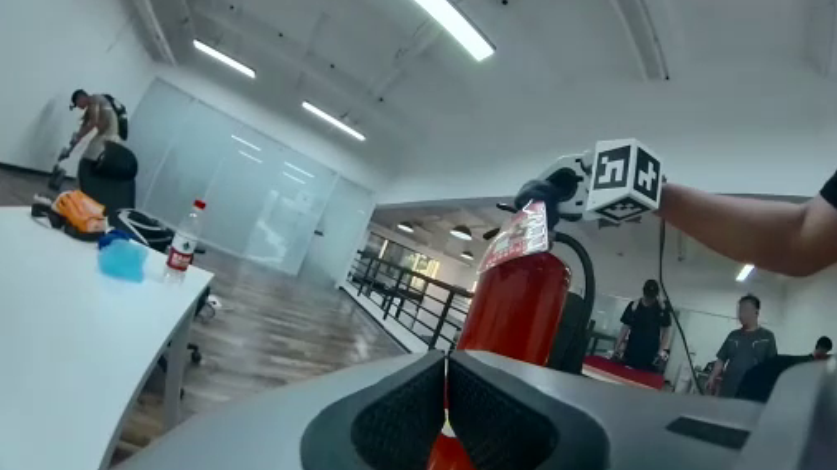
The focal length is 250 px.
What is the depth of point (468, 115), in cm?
391.5
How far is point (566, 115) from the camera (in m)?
2.575
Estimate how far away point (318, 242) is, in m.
4.810
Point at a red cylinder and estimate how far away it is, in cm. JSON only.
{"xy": [518, 302], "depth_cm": 30.5}
